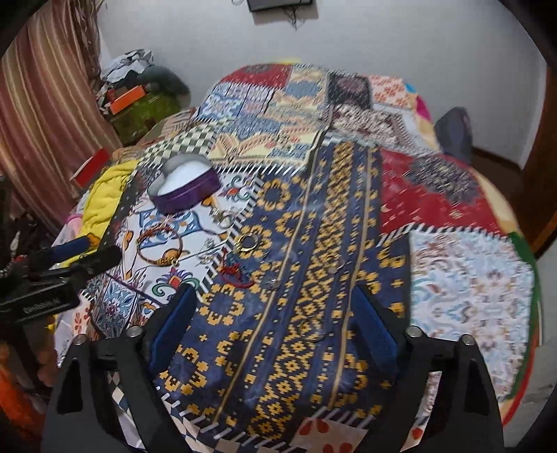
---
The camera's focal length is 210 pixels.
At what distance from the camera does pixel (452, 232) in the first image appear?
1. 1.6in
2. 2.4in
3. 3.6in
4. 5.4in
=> 4
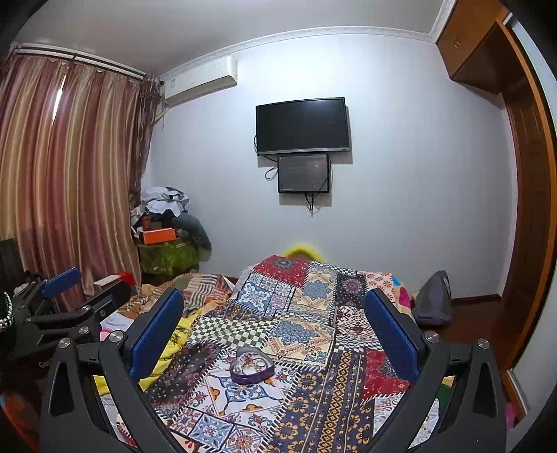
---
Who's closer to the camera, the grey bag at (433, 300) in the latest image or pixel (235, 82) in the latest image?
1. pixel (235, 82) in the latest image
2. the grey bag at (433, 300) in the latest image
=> 2
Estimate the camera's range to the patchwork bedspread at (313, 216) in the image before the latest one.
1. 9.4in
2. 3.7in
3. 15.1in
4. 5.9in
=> 1
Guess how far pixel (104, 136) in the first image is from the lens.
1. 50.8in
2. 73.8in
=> 1
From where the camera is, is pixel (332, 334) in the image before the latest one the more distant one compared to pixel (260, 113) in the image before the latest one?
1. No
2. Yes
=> 1
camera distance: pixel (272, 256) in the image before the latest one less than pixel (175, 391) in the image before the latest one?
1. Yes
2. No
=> 2
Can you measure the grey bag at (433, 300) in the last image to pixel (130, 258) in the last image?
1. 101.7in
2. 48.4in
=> 1
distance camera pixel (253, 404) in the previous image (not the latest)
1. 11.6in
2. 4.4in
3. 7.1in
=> 2
